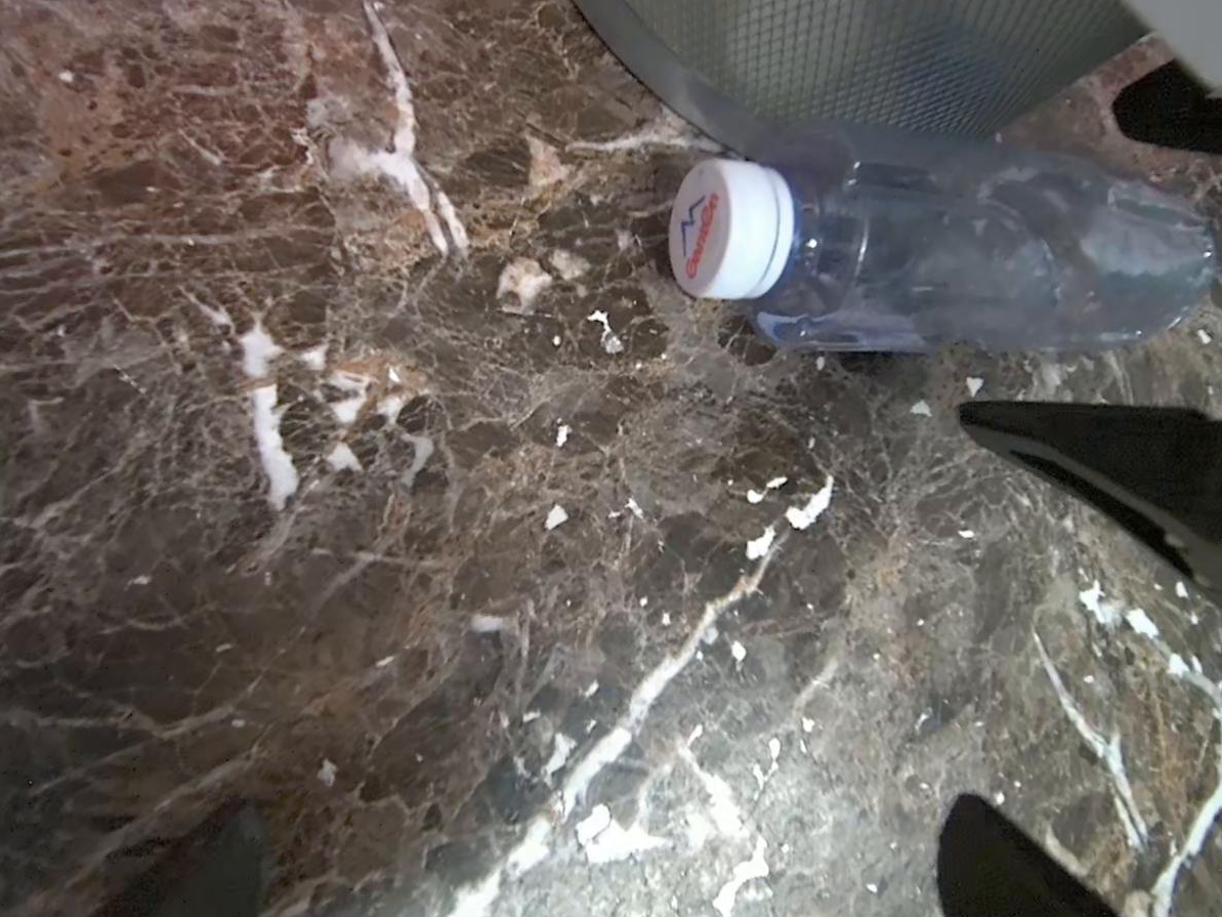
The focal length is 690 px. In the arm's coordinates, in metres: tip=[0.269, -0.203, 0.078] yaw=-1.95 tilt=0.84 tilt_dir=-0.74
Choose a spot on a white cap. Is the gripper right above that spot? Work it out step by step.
White cap: pixel (734, 198)
Spot straight below the gripper: (481, 776)
Gap right in the image ≈ 0.045 m
Gap up in the image ≈ 0.119 m
Image right, in the arm's axes = (cos(yaw), sin(yaw)) = (cos(-1.95), sin(-1.95)) = (-0.370, -0.929)
Image up, in the arm's axes = (-sin(yaw), cos(yaw)) = (0.929, -0.370)
Move = gap right · image right + gap up · image up = 0.045 · (-0.370, -0.929) + 0.119 · (0.929, -0.370) = (0.094, -0.086) m
Goal = tip + move = (0.269, -0.203) + (0.094, -0.086) = (0.363, -0.289) m
Length of the move = √(0.094² + (-0.086)²) = 0.127 m
Lined up (within 0.02 m)? 0.127 ≥ 0.02, so no
